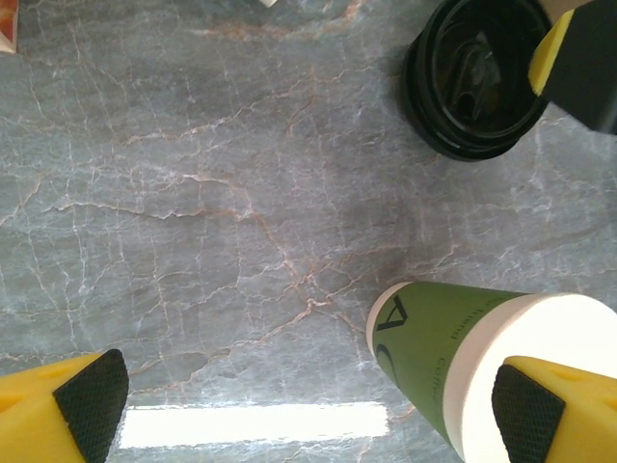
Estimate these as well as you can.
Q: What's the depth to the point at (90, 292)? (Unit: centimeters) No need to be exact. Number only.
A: 20
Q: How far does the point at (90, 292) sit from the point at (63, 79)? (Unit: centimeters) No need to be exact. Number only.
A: 11
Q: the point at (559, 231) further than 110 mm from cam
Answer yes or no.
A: Yes
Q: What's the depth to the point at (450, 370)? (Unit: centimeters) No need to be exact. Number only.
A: 15
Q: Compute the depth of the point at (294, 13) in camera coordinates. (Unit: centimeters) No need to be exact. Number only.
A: 22
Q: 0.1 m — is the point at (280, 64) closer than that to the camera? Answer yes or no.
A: No
